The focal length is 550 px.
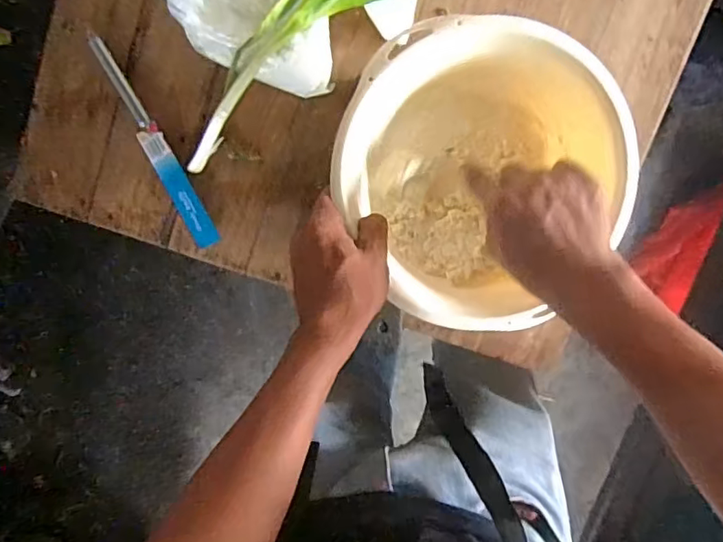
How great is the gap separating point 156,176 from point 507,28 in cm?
35.6

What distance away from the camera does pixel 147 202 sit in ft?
1.833

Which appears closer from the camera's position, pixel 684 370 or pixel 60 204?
pixel 684 370

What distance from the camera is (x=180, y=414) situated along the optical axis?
4.387 ft

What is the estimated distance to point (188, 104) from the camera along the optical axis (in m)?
0.547

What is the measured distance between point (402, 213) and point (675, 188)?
40.32 inches

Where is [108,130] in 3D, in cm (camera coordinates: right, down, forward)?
(-25.6, -14.1, 54.4)

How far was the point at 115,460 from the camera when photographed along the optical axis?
134.3cm

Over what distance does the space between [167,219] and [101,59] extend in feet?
0.537

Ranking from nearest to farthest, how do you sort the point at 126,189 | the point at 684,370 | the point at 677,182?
the point at 684,370
the point at 126,189
the point at 677,182

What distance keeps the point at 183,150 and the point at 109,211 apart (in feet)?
0.330

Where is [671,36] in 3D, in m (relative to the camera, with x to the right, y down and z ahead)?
(0.296, -0.226, 0.552)

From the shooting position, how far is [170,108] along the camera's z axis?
1.777ft

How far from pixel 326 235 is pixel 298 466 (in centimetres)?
17.5

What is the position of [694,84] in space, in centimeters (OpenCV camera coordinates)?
(69.3, -39.0, 120.1)

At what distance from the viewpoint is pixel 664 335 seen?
381 mm

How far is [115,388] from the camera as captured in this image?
4.245 feet

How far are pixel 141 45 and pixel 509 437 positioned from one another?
0.550 meters

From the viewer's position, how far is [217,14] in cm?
48.1

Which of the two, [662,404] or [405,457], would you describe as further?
[405,457]

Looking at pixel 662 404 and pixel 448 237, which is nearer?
pixel 662 404

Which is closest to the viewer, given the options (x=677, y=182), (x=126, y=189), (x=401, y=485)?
(x=401, y=485)

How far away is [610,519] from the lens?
114.4 cm
